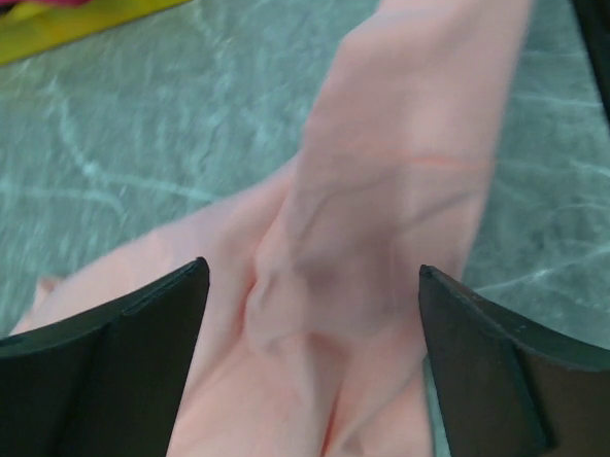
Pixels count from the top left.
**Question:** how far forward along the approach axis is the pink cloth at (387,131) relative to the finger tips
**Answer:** about 0.056 m

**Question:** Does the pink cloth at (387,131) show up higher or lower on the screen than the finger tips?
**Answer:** higher

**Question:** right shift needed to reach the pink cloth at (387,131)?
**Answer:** yes

